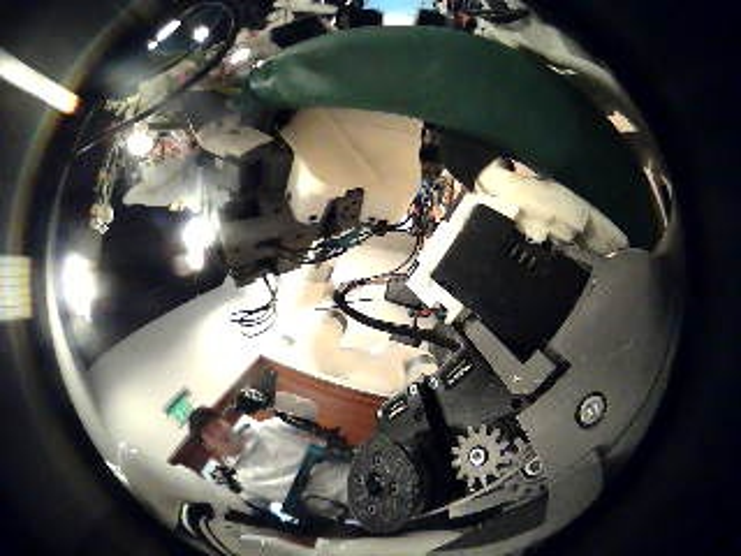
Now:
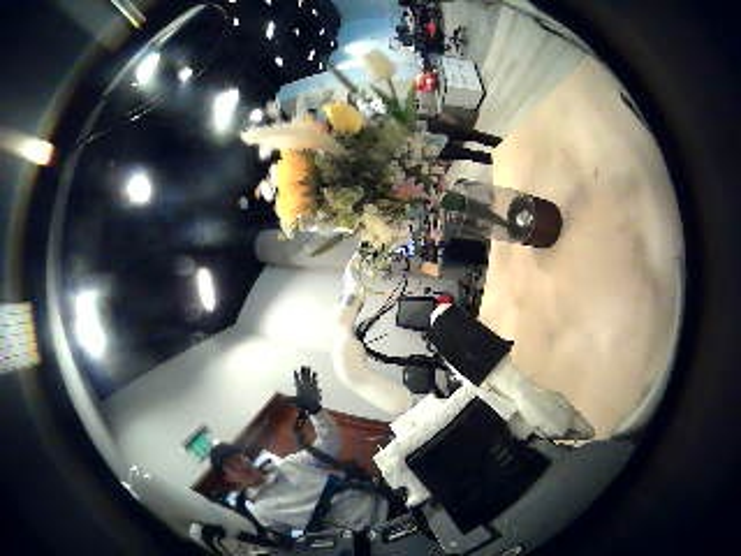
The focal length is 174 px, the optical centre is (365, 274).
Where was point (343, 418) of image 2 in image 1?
[326, 385]
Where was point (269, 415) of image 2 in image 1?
[251, 379]
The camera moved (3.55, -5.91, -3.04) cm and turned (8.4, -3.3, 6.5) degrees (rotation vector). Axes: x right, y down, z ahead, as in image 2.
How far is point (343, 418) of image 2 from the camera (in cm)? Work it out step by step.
Match in image 1: (326, 385)
Lens distortion: too large to triangulate
Estimated depth ≈ 129.5 cm
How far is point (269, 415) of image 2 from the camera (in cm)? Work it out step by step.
Match in image 1: (251, 379)
Lens distortion: too large to triangulate
Estimated depth ≈ 120.3 cm
